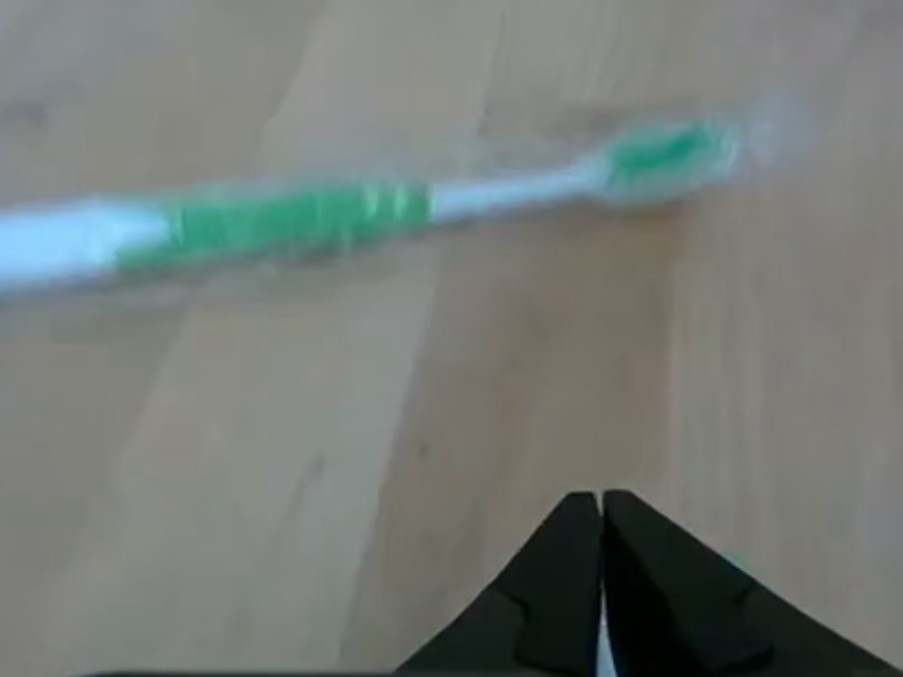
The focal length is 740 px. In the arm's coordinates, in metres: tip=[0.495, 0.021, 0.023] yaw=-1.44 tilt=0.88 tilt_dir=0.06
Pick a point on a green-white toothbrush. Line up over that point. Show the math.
Green-white toothbrush: at (250, 218)
Where the gripper would land: (575, 556)
Gap right in the image ~ -0.067 m
Gap up in the image ~ 0.068 m
Image right, in the arm's axes = (cos(yaw), sin(yaw)) = (cos(-1.44), sin(-1.44)) = (0.130, -0.991)
Image up, in the arm's axes = (-sin(yaw), cos(yaw)) = (0.991, 0.130)
Move = gap right * image right + gap up * image up = -0.067 * (0.130, -0.991) + 0.068 * (0.991, 0.130) = (0.059, 0.075) m
New position = tip + move = (0.495, 0.021) + (0.059, 0.075) = (0.554, 0.096) m
Distance to move = sqrt(0.059**2 + 0.075**2) = 0.095 m
Lined up to begin with (within 0.02 m)? 0.095 >= 0.02, so no
